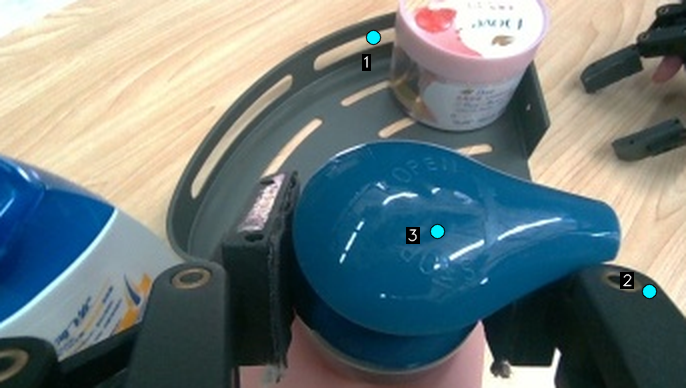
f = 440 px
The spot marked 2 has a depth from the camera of 2.7 inches.
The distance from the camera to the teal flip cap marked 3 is 3.0 inches.
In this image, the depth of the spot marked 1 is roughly 14.0 inches.
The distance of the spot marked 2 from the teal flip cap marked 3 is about 1.3 inches.
